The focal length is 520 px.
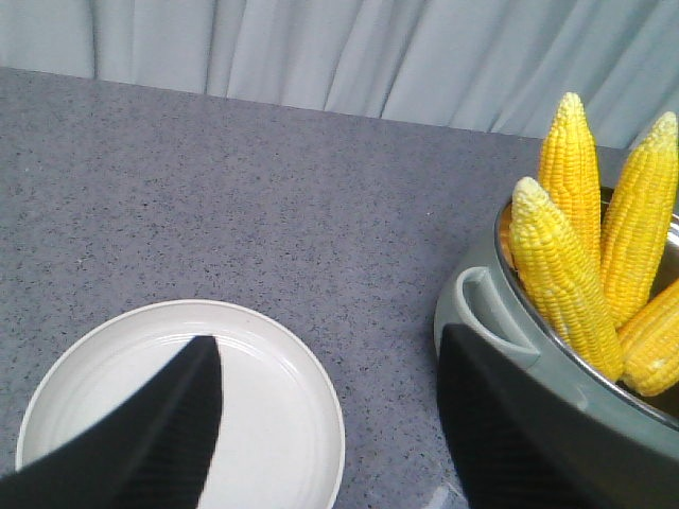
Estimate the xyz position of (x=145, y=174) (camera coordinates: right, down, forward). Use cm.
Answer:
(-18.6, -5.9, 53.8)

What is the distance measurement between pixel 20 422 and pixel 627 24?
2.653 feet

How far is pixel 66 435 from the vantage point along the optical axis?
0.327 metres

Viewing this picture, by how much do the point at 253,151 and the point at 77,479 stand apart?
566mm

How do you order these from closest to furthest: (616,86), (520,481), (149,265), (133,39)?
1. (520,481)
2. (149,265)
3. (133,39)
4. (616,86)

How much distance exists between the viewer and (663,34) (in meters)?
0.736

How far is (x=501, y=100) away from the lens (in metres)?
0.763

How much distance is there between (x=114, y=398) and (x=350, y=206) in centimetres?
31.6

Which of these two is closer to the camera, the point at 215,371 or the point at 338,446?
the point at 215,371

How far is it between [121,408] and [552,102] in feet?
2.715

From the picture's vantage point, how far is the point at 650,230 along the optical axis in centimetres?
41.4

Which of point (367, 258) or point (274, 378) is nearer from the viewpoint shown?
point (274, 378)

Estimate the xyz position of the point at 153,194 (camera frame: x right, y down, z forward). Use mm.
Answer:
(-173, -37, 519)

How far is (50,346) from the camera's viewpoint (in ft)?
1.240

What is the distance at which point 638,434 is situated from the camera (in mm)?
296

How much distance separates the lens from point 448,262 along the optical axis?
1.811 ft

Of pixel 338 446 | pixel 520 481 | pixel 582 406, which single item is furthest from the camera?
pixel 338 446

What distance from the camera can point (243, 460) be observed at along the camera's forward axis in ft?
1.140

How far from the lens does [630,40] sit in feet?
2.367

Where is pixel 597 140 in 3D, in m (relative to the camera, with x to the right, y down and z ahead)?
(0.435, -0.149, 0.860)

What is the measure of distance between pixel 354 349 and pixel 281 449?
0.111m

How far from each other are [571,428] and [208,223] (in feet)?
1.504
